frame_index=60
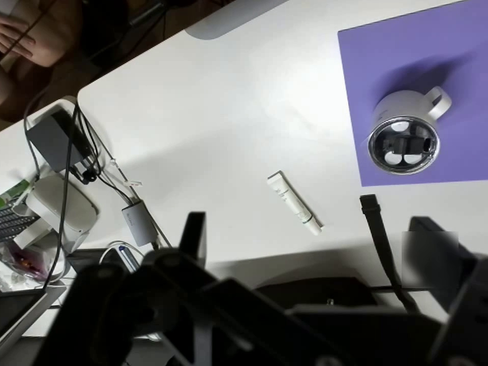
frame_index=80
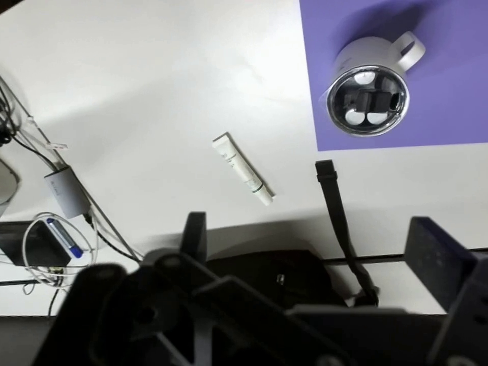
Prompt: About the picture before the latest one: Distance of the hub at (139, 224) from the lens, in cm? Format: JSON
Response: {"value_cm": 86.8}

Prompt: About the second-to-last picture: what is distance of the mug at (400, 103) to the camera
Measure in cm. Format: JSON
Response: {"value_cm": 49.6}

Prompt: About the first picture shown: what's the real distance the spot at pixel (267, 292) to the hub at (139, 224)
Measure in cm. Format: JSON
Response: {"value_cm": 33.3}

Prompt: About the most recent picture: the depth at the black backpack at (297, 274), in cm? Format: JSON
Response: {"value_cm": 64.2}

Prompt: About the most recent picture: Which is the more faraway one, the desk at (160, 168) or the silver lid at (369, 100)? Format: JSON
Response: {"value": "desk"}

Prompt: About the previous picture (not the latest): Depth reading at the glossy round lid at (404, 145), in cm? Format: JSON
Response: {"value_cm": 48.6}

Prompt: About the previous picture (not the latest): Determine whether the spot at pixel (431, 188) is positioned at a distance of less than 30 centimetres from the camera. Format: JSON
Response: {"value": false}

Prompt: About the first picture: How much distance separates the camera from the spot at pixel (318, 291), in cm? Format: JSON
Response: {"value_cm": 74.2}

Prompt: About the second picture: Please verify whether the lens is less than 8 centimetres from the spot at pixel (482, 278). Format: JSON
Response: {"value": false}

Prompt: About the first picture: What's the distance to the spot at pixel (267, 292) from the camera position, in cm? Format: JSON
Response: {"value_cm": 84.1}

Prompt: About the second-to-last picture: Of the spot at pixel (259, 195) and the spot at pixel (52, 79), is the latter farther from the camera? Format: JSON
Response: {"value": true}

